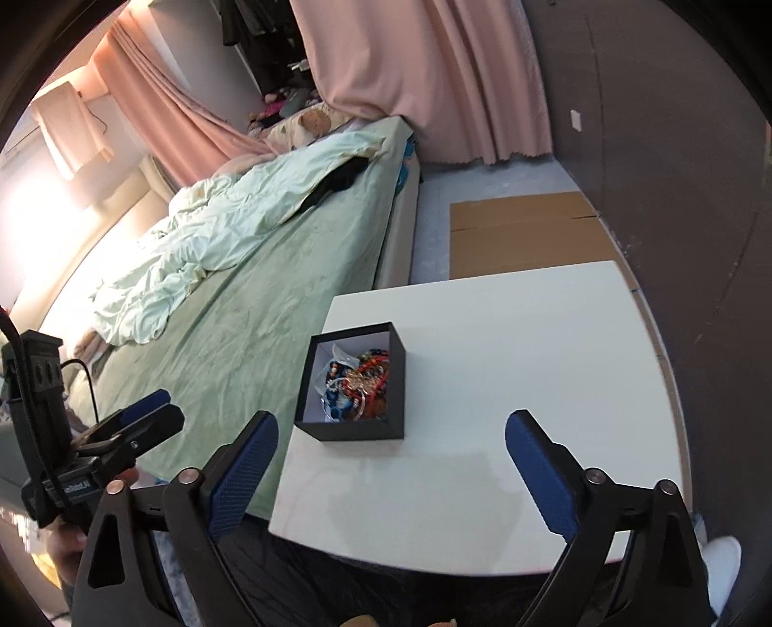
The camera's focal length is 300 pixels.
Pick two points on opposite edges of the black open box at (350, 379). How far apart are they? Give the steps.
Physical size: about 13.0 cm
Opposite edges: (350, 329), (350, 441)
Size in the image = 441 - 329 = 112 px
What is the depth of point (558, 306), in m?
0.330
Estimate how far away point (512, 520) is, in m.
0.213
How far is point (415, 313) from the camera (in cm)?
40.5
